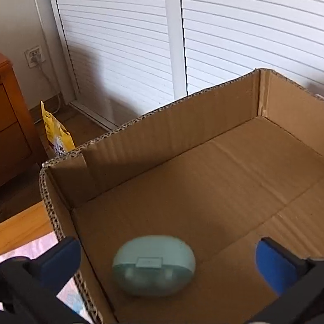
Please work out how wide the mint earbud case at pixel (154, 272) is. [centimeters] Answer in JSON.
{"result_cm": 5.9}
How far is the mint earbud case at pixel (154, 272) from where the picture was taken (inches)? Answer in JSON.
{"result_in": 7.9}
